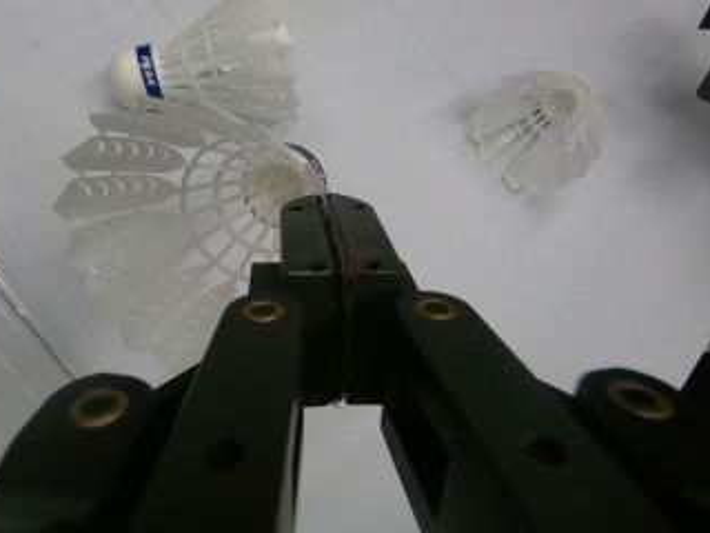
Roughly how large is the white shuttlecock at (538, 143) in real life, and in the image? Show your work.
Physical size ≈ 6.2 cm
Edges: (538, 72), (538, 189)
Apparent size = 189 - 72 = 117 px
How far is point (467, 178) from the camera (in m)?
0.263
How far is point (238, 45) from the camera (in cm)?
18.9
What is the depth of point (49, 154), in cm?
20.2
